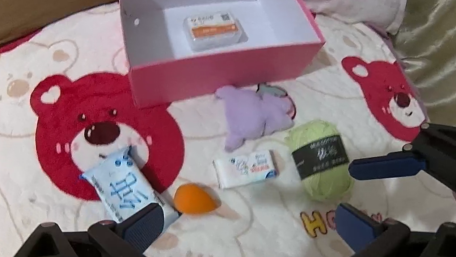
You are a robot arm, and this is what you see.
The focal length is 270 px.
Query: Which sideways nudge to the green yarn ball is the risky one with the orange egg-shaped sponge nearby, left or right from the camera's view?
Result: Left.
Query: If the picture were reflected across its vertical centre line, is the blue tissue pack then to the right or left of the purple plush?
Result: Right.
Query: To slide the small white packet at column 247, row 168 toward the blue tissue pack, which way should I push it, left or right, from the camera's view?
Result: Left.
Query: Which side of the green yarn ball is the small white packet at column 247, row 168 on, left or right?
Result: Left.
